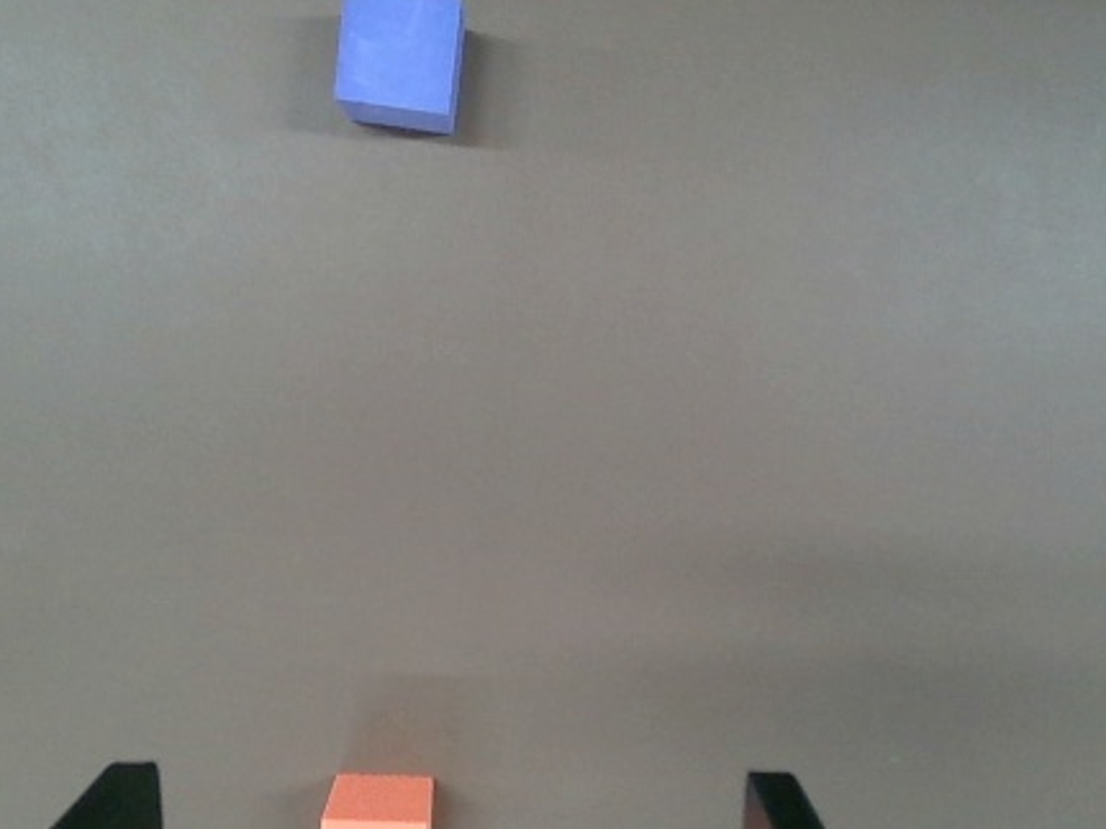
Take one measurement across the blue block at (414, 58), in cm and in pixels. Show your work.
Real span ≈ 6.1 cm
Endpoints: (340, 49), (460, 64)
Apparent span = √((460 - 340)² + (64 - 49)²) = 121 px
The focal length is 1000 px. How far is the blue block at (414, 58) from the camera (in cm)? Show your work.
Distance from the camera = focal length × real span / apparent span = 1000 × 6.1 / 121 = 50.4 cm
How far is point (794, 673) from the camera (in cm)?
61.8
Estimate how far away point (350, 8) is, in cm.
50.1
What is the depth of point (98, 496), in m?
0.585
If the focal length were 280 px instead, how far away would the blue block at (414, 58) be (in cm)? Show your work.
Distance from the camera = focal length × real span / apparent span = 280 × 6.1 / 121 = 14.1 cm
